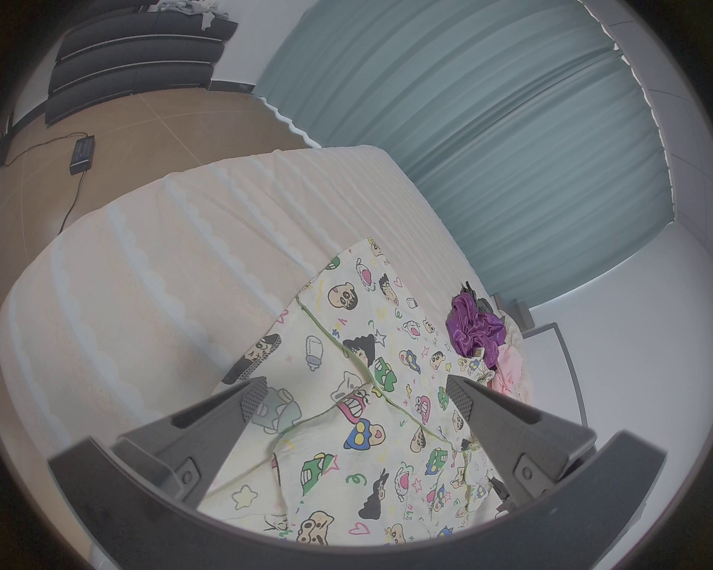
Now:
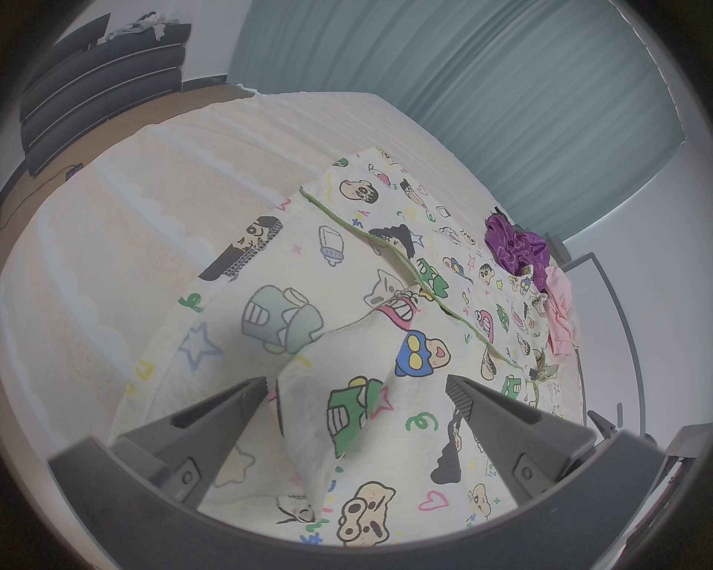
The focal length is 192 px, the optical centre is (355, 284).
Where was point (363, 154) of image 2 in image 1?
[355, 248]
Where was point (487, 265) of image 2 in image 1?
[439, 352]
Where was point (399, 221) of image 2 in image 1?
[368, 330]
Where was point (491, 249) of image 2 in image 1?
[448, 332]
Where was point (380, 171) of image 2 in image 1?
[365, 266]
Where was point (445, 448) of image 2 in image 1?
[369, 497]
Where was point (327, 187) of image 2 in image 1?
[318, 294]
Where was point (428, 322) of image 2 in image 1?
[373, 413]
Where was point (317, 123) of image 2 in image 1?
[322, 202]
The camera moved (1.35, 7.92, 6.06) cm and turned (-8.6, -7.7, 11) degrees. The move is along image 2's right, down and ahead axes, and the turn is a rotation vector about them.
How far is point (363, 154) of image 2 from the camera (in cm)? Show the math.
Same point in image 1: (355, 248)
Lens distortion: too large to triangulate
Depth by eye ≈ 25.2 cm
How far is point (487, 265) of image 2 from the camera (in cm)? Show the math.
Same point in image 1: (439, 352)
Lens distortion: too large to triangulate
Depth by eye ≈ 29.9 cm
